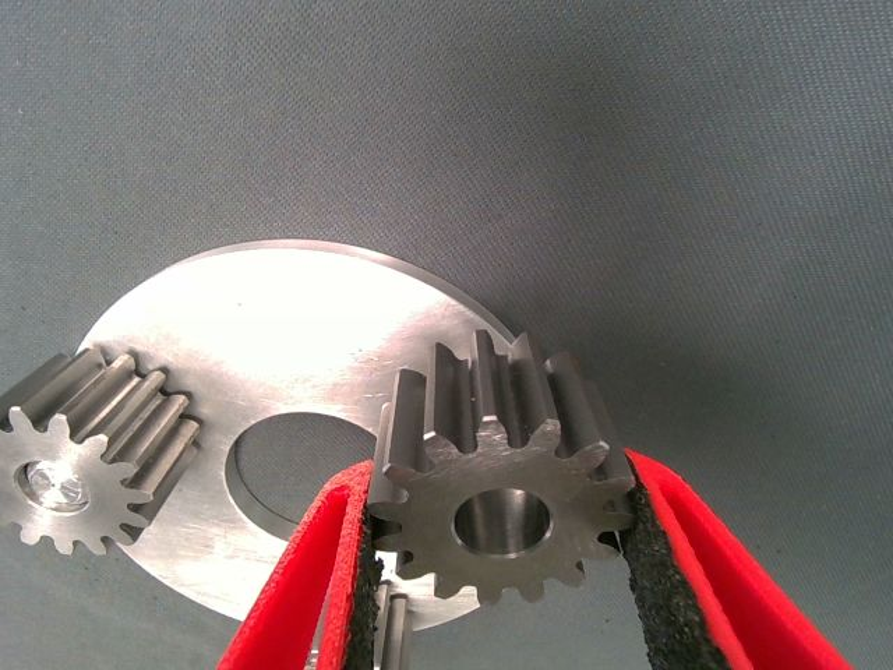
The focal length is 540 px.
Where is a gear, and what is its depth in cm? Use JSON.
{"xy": [98, 447], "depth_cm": 10.9}
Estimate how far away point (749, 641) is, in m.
0.064
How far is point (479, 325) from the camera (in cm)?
12.7
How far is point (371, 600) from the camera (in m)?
0.076
